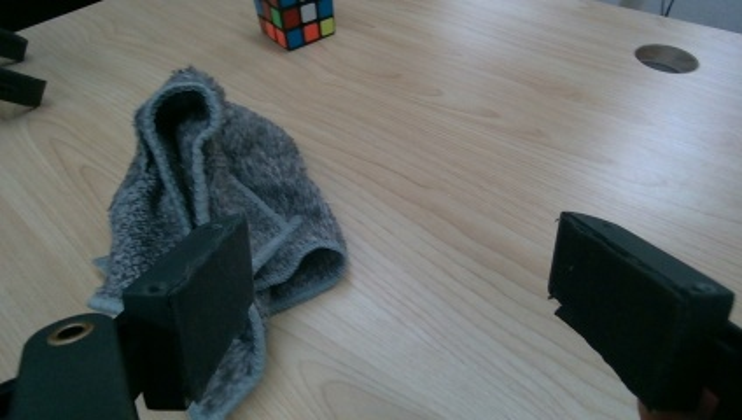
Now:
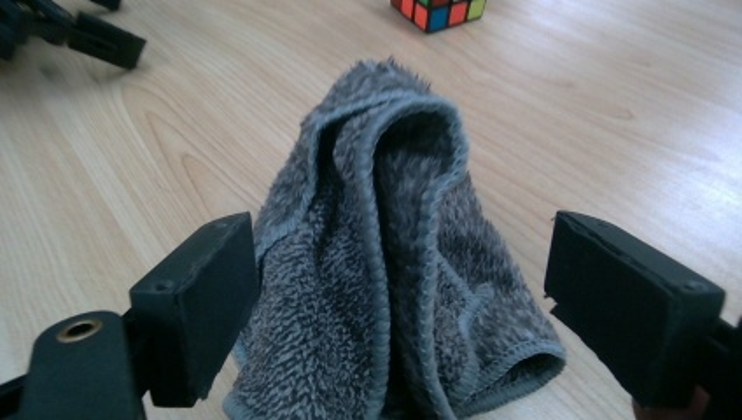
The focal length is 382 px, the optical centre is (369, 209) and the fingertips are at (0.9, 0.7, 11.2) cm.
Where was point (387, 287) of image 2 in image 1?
[184, 204]
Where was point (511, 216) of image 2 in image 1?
[337, 174]
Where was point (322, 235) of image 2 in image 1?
[155, 187]
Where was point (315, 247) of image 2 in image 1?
[150, 195]
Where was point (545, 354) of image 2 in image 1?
[324, 249]
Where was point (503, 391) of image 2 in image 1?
[313, 286]
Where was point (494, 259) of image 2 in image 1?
[305, 199]
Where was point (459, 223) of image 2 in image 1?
[274, 176]
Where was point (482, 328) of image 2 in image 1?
[288, 242]
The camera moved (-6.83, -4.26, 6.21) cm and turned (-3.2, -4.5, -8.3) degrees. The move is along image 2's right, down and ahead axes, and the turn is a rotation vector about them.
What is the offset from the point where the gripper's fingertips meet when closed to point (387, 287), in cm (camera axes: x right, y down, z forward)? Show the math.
Match in image 1: (184, 204)
Lens distortion: small
Corrected for the turn = (184, 204) rotated by (3.2, 4.5, 8.3) degrees = (223, 159)
Parallax in x = 223 - 387 = -164 px
Pixels from centre = 223 - 369 = -146 px
Depth = (focal length * move right - pixels from centre * move ahead) / parallax = (382 * (-6.83) - (-146) * 6.21) / (-164) = (-2609.06 - (-906.66)) / (-164) = -1702.4 / (-164) = 10.4 cm
Right of the camera = (x - centre x) * depth / focal length = (387 - 369) * 10.4 / 382 = 0.5 cm
Down from the camera = (y - centre y) * depth / focal length = (287 - 209) * 10.4 / 382 = 2.1 cm
From the fingertips = (right, down, depth) - fingertips = (0.5, 2.1, 10.4) - (0.9, 0.7, 11.2) = (-0.4, 1.4, -0.8) cm
Would closing now pinch that exact spot? maybe
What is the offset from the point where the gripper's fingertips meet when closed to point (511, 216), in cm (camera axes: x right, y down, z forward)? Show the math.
Match in image 1: (337, 174)
Lens distortion: small
Corrected for the turn = (337, 174) rotated by (3.2, 4.5, 8.3) degrees = (374, 150)
Parallax in x = 374 - 511 = -137 px
Pixels from centre = 374 - 369 = 5 px
Depth = (focal length * move right - pixels from centre * move ahead) / parallax = (382 * (-6.83) - 5 * 6.21) / (-137) = (-2609.06 - 31.05) / (-137) = -2640.11 / (-137) = 19.3 cm
Right of the camera = (x - centre x) * depth / focal length = (511 - 369) * 19.3 / 382 = 7.2 cm
Down from the camera = (y - centre y) * depth / focal length = (216 - 209) * 19.3 / 382 = 0.4 cm
From the fingertips = (right, down, depth) - fingertips = (7.2, 0.4, 19.3) - (0.9, 0.7, 11.2) = (6.3, -0.3, 8.1) cm
Would closing now pinch that exact spot? no
